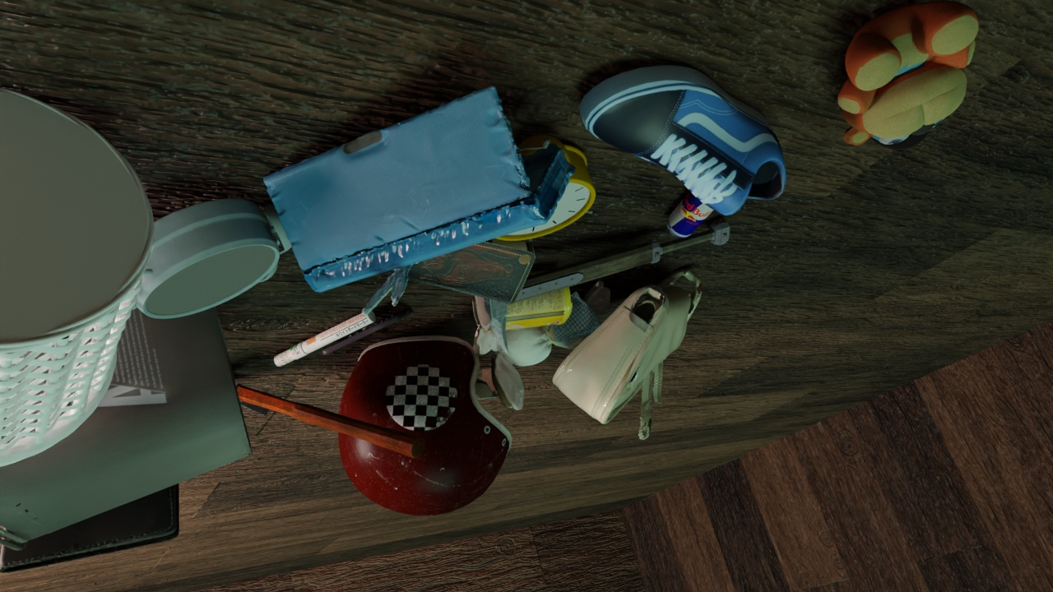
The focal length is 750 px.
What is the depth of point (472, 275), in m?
0.756
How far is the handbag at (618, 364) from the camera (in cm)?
95.2
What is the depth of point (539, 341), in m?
0.938
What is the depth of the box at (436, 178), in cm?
59.8
